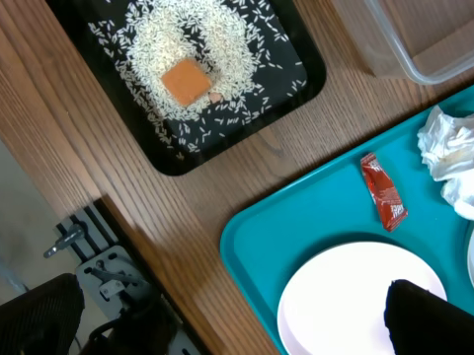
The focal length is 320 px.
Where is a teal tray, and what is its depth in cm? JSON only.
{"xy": [316, 216], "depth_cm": 35.6}
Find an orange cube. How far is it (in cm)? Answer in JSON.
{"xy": [187, 80], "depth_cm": 30.6}
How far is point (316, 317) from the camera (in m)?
0.380
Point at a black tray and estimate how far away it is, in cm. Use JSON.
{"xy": [173, 159], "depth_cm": 35.1}
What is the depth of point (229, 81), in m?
0.327
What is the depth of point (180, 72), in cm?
30.6
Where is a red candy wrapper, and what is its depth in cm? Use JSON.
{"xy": [393, 212], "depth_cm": 33.2}
